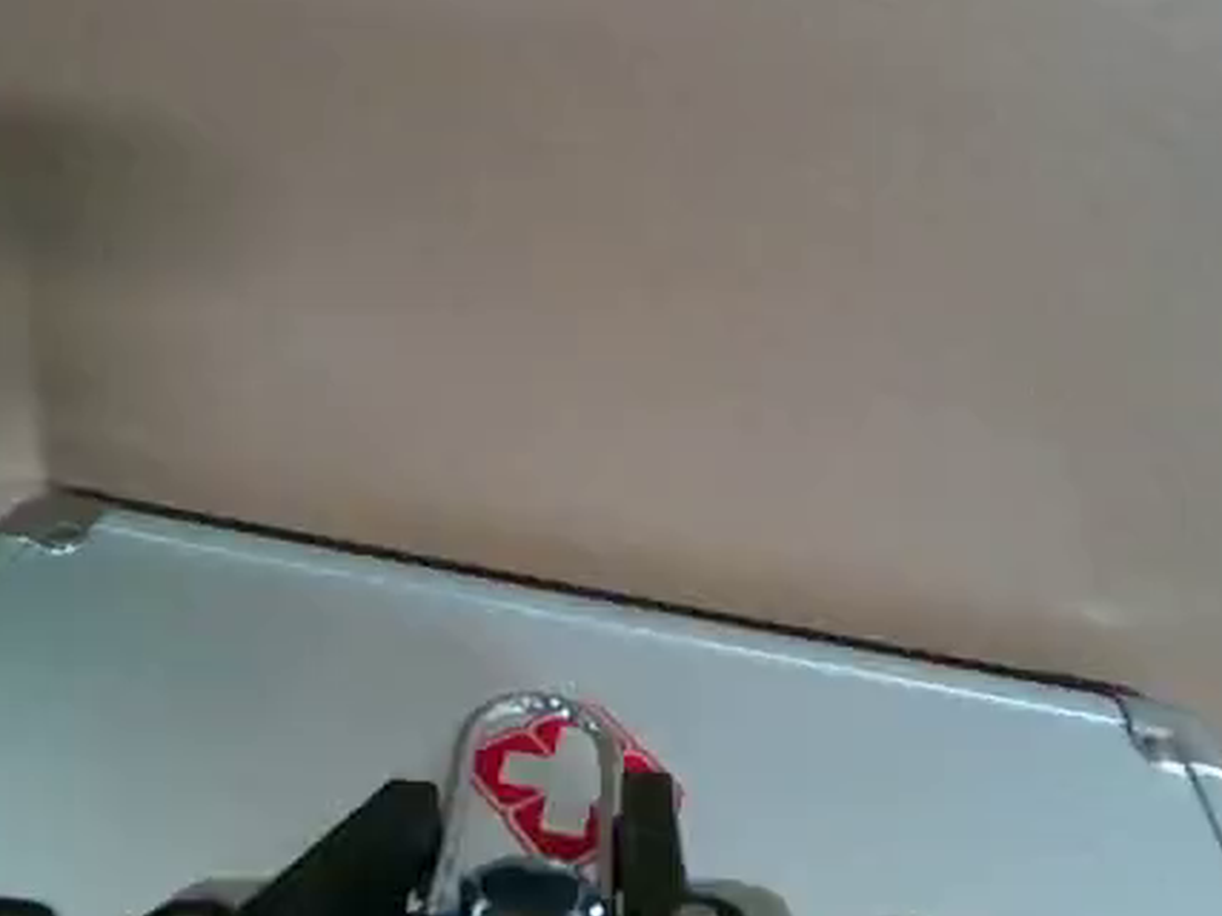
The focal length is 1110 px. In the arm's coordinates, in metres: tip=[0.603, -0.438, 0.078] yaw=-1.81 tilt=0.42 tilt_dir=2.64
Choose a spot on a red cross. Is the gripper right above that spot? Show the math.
Red cross: at (550, 782)
Spot straight below the gripper: (524, 828)
Error right in the picture ≈ 0.001 m
Error up in the picture ≈ -0.007 m (measured parallel to the ground, though from here the point appears above the landing spot)
Picture right, in the arm's axes = (cos(yaw), sin(yaw)) = (cos(-1.81), sin(-1.81)) = (-0.237, -0.972)
Picture up, in the arm's axes = (-sin(yaw), cos(yaw)) = (0.972, -0.237)
Move = error right × picture right + error up × picture up = 0.001 × (-0.237, -0.972) + (-0.007) × (0.972, -0.237) = (-0.007, 0.001) m
Goal = tip + move = (0.603, -0.438) + (-0.007, 0.001) = (0.596, -0.437) m
Length of the move = √((-0.007)² + 0.001²) = 0.007 m
Lined up (within 0.02 m)? 0.007 < 0.02, so yes
